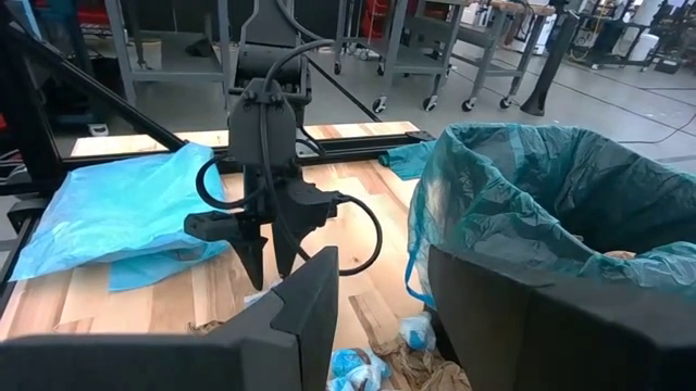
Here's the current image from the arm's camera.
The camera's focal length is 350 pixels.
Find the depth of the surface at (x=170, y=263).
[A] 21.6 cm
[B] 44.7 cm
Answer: B
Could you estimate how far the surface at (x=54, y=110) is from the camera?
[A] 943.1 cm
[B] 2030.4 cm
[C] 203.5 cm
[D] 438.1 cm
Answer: C
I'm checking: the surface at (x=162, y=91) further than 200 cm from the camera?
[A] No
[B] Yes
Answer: B
